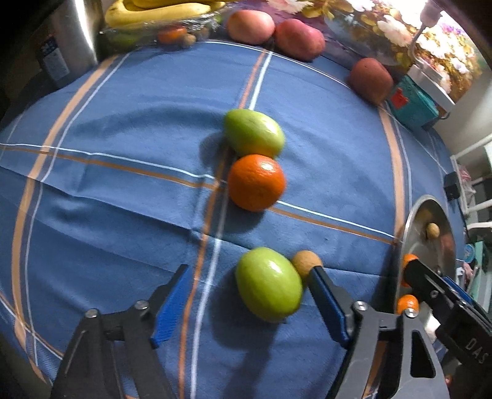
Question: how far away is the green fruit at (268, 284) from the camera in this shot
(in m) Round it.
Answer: 0.10 m

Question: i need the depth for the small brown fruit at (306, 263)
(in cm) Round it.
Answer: 12 cm

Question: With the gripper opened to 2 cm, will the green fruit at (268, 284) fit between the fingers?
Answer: no

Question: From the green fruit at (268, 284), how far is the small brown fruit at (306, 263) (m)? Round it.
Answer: 0.04 m

